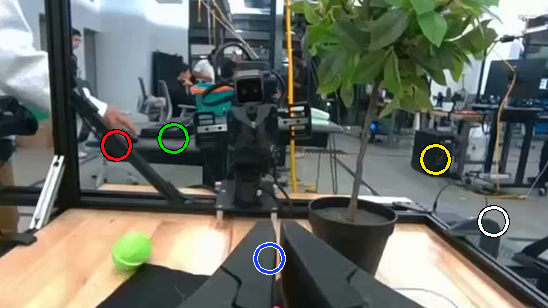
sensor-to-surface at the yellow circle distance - 183 inches.
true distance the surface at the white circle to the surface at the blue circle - 30 inches.
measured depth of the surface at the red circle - 28 inches.
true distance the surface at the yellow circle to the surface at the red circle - 178 inches.
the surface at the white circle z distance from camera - 28 inches.
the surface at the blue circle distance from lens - 3 inches.
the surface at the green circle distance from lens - 47 inches.
